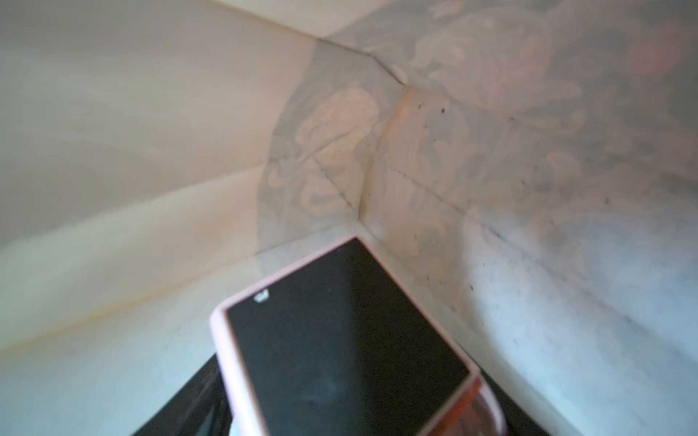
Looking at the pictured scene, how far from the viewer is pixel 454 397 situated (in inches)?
2.39

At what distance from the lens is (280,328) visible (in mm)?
67

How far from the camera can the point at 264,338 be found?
6.5cm

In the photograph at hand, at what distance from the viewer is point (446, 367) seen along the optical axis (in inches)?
2.53

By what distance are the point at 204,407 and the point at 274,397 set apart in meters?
0.018

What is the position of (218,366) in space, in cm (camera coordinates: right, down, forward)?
(-3.4, 3.9, 6.7)

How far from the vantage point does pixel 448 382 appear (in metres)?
0.062

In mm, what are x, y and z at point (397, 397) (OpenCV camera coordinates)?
(14, 42, 60)

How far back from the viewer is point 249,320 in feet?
0.221

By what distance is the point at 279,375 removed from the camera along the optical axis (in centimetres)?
6.1

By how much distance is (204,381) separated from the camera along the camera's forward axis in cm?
6.3

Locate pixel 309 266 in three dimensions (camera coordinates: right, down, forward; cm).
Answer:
(-1.0, 1.6, 7.8)

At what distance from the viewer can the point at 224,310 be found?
6.8 cm
